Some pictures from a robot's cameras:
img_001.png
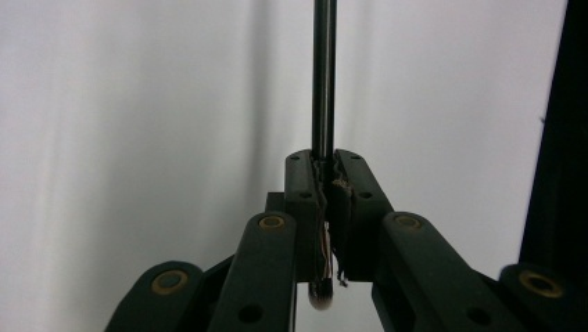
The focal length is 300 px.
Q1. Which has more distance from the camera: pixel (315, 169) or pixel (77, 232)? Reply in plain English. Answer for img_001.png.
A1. Of the two, pixel (77, 232) and pixel (315, 169), the farther is pixel (77, 232).

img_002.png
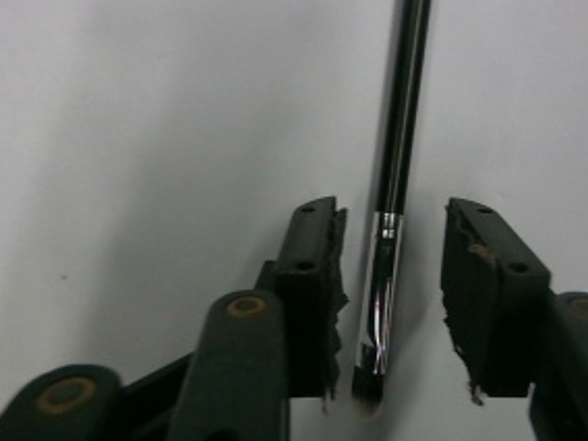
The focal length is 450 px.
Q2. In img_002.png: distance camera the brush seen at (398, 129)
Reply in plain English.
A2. The range from the camera to the brush seen at (398, 129) is 4.3 in.

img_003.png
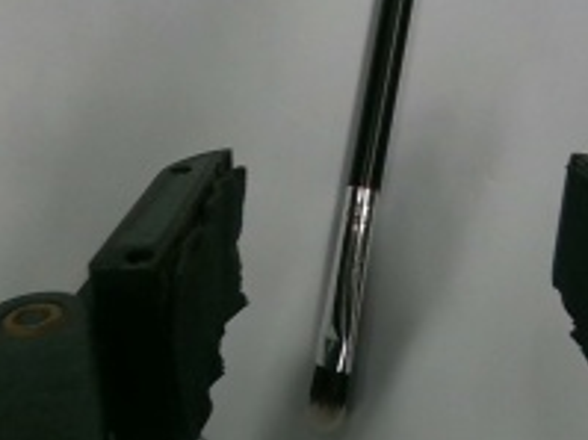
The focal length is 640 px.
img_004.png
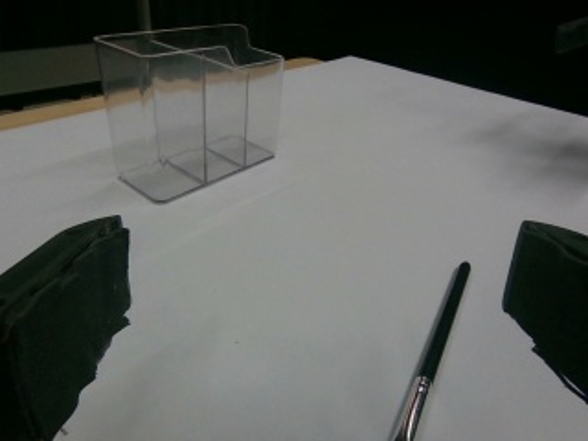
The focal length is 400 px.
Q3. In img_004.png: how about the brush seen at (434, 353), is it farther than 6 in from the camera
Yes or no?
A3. Yes

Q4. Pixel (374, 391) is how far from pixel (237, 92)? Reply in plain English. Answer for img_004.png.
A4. A straight line from pixel (237, 92) to pixel (374, 391) would be 8.6 in long.

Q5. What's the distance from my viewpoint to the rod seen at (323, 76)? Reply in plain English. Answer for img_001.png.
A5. The distance from the camera to the rod seen at (323, 76) is 3.5 in.

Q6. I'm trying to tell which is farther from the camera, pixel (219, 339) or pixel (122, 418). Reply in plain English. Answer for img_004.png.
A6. Measured from the camera, the farther of pixel (219, 339) and pixel (122, 418) is pixel (219, 339).

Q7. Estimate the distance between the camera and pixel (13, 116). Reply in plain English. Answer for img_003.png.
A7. Pixel (13, 116) is at a depth of 5.7 in.

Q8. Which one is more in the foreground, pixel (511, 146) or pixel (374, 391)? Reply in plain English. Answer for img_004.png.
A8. Comparing pixel (511, 146) and pixel (374, 391), the smaller distance from the camera belongs to pixel (374, 391).

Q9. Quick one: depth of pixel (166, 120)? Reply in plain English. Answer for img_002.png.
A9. The depth of pixel (166, 120) is 4.6 in.

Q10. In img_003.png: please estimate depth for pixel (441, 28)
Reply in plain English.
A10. The camera depth at pixel (441, 28) is 5.7 in.

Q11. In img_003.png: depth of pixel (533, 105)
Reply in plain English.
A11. The depth of pixel (533, 105) is 5.6 in.

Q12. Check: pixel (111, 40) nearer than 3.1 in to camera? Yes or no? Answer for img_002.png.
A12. No

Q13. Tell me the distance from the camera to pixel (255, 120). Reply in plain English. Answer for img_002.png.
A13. The z-distance from the camera to pixel (255, 120) is 4.5 in.

